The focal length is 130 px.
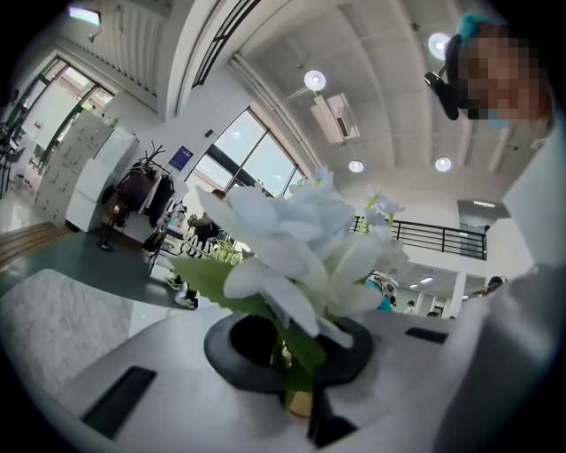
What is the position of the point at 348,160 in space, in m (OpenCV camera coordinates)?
(2.908, -2.799, 5.048)

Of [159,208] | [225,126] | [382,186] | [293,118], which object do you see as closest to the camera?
[159,208]

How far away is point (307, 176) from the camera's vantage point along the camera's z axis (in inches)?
204.12

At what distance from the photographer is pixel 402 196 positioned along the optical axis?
3.855 metres

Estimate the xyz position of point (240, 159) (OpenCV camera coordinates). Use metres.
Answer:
(-1.093, -1.755, 3.255)

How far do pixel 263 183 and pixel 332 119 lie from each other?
113.21 inches

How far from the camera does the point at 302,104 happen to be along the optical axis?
3.523m

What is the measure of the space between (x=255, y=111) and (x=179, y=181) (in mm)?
3028

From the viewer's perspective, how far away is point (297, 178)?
4.980 meters

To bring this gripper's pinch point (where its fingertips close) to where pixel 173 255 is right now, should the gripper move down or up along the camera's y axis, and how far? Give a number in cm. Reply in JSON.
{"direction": "down", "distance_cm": 43.7}

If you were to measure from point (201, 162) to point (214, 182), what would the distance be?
1.867 feet

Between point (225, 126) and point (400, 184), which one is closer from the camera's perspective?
point (225, 126)

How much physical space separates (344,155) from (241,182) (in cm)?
439.8

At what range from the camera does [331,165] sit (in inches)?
224.16

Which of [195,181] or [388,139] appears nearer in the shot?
[195,181]

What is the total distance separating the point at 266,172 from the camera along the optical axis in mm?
3953

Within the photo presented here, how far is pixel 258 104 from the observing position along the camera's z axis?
2.970 meters

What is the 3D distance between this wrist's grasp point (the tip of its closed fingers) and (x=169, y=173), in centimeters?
288.4

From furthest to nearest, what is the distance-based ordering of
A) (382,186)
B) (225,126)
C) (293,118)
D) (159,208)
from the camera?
(382,186)
(293,118)
(225,126)
(159,208)

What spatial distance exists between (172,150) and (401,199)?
6.800 m

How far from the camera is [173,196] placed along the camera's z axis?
200.8 centimetres

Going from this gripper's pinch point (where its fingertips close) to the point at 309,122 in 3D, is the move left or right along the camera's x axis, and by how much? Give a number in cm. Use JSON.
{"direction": "right", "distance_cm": 103.7}

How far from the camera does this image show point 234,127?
9.697 feet

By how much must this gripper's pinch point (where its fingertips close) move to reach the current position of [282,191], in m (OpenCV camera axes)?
(0.037, -1.231, 4.412)

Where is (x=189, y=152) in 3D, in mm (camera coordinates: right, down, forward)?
(-1844, -1473, 2181)

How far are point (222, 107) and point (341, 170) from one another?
5.380 m

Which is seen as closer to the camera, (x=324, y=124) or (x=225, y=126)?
(x=225, y=126)
